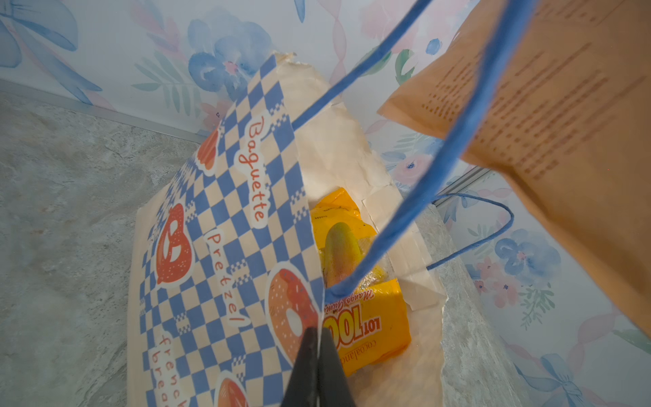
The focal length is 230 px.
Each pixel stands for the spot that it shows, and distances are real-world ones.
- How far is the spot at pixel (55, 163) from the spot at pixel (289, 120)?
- 0.402 m
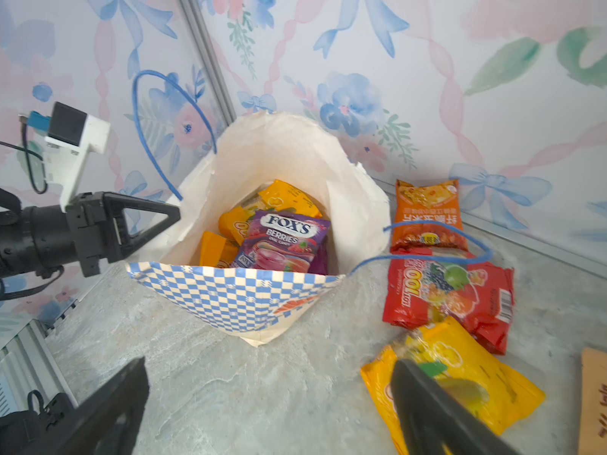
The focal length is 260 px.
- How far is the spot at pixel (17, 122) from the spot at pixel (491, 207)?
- 0.897 m
